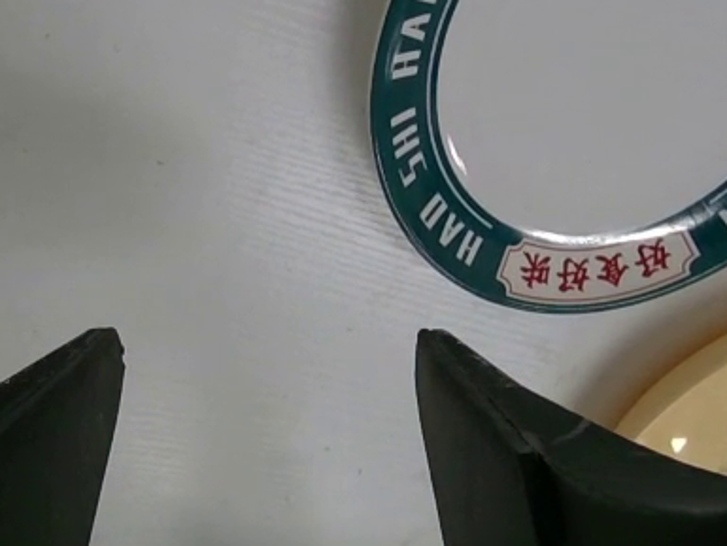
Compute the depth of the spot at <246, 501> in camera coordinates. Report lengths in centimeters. Around 32.9 cm.
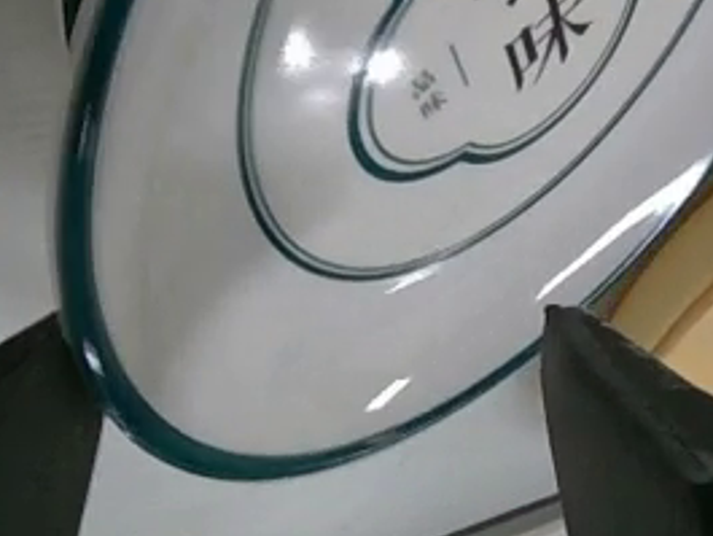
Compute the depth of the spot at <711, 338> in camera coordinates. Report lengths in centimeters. Around 35.9 cm.
